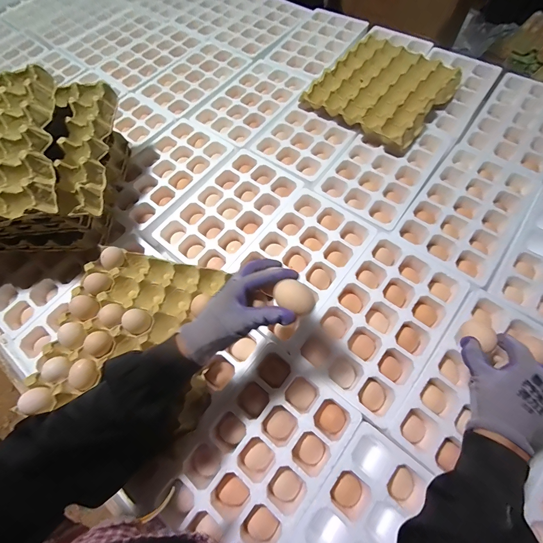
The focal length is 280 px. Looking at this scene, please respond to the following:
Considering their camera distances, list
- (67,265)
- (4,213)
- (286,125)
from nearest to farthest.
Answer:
(4,213) < (67,265) < (286,125)

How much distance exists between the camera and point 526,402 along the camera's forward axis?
0.983ft

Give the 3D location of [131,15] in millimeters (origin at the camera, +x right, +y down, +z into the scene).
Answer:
(-499, -912, 984)

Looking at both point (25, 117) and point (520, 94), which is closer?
point (25, 117)

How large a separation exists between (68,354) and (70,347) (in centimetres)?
1.4

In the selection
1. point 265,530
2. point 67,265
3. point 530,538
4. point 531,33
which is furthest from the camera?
point 531,33

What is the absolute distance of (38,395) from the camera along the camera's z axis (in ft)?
1.434

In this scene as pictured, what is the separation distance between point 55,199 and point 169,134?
0.348m

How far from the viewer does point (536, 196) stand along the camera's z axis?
573 millimetres

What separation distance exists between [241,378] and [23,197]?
457mm

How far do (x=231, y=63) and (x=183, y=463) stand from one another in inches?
39.33

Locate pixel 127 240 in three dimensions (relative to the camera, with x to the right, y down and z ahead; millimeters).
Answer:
(-307, -67, 592)

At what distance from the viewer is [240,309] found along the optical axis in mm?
314

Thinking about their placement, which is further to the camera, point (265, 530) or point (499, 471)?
point (265, 530)

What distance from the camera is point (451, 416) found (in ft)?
1.374

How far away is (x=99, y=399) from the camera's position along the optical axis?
294mm

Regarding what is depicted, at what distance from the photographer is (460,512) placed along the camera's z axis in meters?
0.269

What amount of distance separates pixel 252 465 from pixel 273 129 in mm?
708

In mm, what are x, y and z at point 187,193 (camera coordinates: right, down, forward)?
(-188, -175, 621)

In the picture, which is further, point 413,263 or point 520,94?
point 520,94

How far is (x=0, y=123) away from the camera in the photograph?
19.18 inches

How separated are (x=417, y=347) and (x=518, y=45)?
2.242m

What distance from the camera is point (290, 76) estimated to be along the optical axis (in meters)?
0.769
